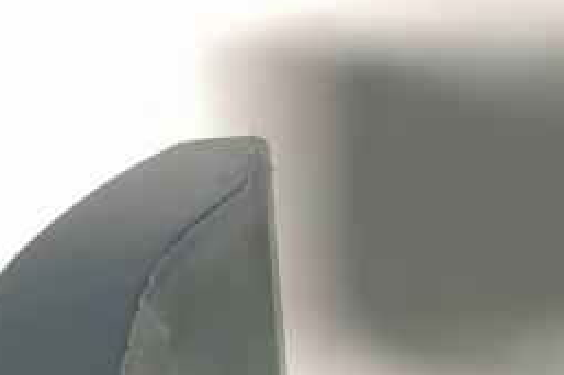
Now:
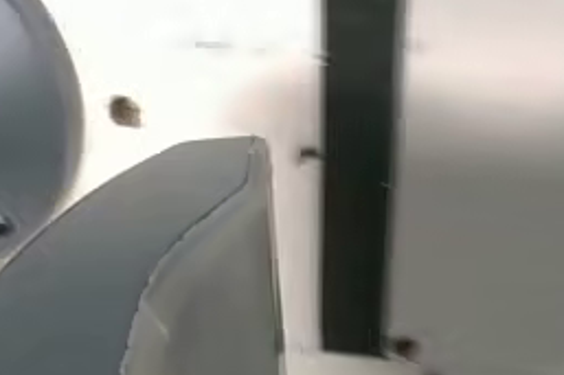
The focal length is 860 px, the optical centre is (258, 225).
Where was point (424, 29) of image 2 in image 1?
out of view
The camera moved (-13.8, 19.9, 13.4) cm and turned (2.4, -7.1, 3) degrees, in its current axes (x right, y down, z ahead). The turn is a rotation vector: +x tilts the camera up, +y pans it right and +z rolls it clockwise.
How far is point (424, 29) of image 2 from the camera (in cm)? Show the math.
Same point in image 1: out of view, so can't triangulate
Depth by eye ≈ 20.1 cm
